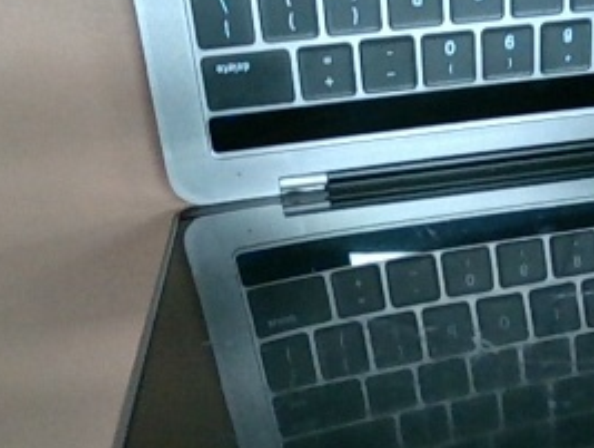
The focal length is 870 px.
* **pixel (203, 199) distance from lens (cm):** 27.6
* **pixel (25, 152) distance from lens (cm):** 27.1
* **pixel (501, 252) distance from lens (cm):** 22.5
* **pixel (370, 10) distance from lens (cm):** 26.1
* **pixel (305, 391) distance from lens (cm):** 16.8
